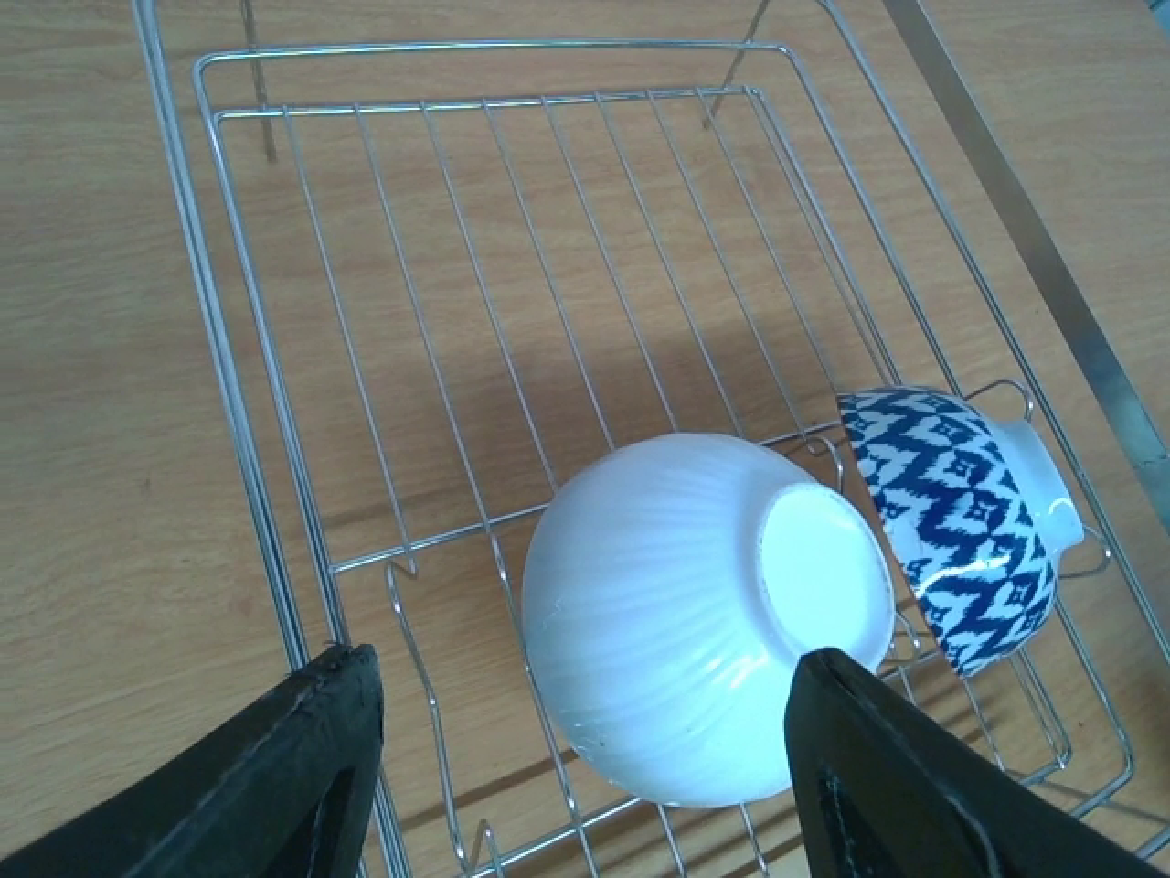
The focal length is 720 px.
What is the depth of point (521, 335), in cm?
32.6
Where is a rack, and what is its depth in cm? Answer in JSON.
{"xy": [521, 284], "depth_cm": 33.5}
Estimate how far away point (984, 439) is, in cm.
24.1
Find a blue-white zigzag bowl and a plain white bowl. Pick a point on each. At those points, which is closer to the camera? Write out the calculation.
Blue-white zigzag bowl: at (977, 511), depth ≈ 22.8 cm
Plain white bowl: at (697, 562), depth ≈ 18.8 cm
Comparison: 18.8 < 22.8
Answer: plain white bowl
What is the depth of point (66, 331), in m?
0.267
